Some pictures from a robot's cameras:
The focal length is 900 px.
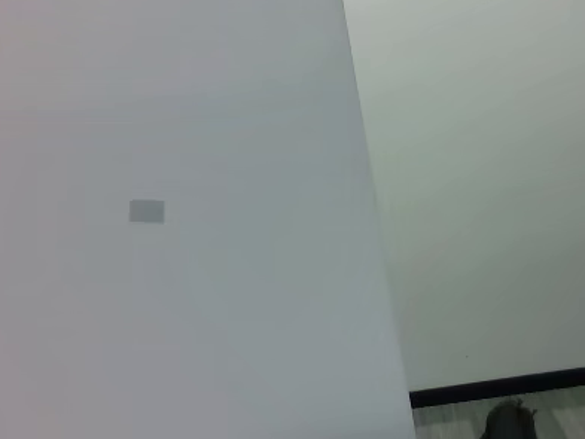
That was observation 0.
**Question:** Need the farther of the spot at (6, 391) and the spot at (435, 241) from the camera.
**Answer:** The spot at (435, 241).

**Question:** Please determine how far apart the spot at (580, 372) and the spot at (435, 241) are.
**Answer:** 69.6 centimeters or so.

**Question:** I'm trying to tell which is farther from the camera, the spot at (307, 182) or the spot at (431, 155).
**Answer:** The spot at (431, 155) lies farther out.

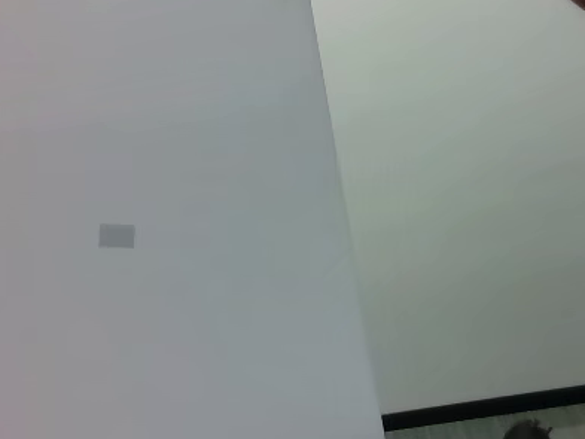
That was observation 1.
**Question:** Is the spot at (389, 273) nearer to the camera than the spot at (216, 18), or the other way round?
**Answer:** The spot at (216, 18) is closer to the camera.

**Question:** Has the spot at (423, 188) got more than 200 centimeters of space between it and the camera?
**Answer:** yep

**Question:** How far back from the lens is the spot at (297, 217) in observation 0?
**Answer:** Its depth is about 80.3 centimeters.

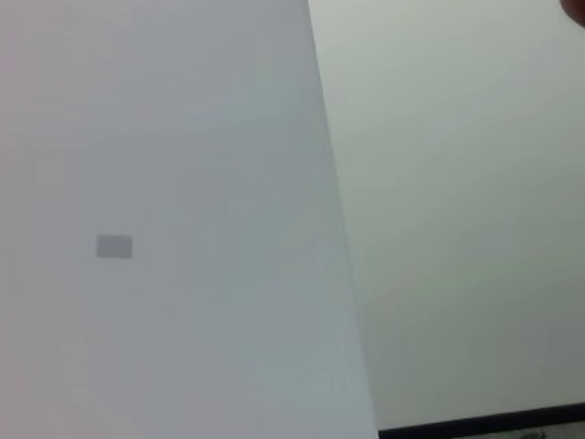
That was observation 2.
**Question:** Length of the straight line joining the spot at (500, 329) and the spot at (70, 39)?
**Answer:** Estimated: 229.3 centimeters.

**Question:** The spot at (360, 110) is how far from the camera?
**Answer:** The spot at (360, 110) sits about 266.1 centimeters away.

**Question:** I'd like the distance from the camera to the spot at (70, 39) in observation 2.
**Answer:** Roughly 77.6 centimeters from the viewpoint.

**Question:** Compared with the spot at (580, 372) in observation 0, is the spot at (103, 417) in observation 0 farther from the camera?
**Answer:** nope

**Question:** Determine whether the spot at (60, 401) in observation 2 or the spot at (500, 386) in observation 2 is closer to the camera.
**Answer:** The spot at (60, 401) in observation 2 sits closer.

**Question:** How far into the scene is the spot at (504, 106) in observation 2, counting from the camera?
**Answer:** 267.5 centimeters.

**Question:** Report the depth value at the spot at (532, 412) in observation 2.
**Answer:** 295.5 centimeters.

